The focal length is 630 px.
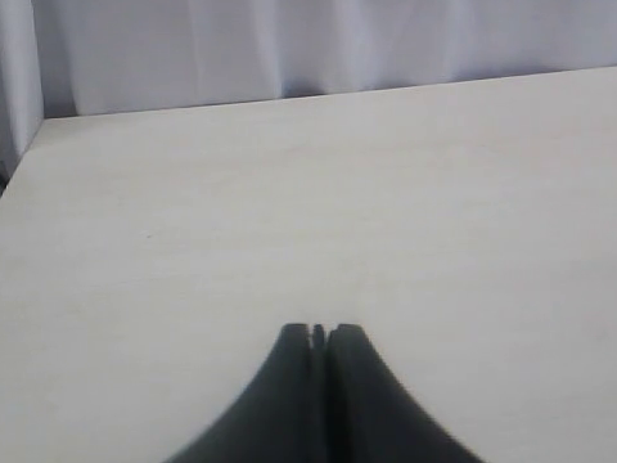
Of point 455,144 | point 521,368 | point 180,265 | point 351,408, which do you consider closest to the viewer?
point 351,408

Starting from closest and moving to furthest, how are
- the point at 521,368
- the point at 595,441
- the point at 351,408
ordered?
the point at 351,408 < the point at 595,441 < the point at 521,368

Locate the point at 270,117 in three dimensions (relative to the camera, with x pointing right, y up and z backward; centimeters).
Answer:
(-3.8, 11.4, -63.3)

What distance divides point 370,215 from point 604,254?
163 millimetres

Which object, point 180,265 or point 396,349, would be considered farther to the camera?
point 180,265

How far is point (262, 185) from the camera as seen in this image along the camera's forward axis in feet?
1.741

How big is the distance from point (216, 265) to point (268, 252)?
0.037 m

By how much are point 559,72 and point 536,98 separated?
0.228ft

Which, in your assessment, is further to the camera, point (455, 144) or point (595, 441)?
point (455, 144)

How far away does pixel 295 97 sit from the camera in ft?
2.198

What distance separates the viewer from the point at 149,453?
318mm

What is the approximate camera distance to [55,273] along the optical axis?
456mm

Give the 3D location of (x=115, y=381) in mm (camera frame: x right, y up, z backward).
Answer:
(-109, -85, -364)

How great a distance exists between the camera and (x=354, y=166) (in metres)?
0.541

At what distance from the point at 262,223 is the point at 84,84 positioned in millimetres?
299

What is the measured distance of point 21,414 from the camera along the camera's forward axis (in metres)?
0.353

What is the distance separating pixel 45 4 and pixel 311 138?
28.3 cm

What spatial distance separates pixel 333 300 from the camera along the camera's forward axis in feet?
1.313

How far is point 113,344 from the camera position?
39.0cm

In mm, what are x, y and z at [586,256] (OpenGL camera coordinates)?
(181, -16, -407)

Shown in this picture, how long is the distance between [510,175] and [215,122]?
295 mm

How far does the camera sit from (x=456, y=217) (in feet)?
1.511

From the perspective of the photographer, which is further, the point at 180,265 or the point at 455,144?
the point at 455,144
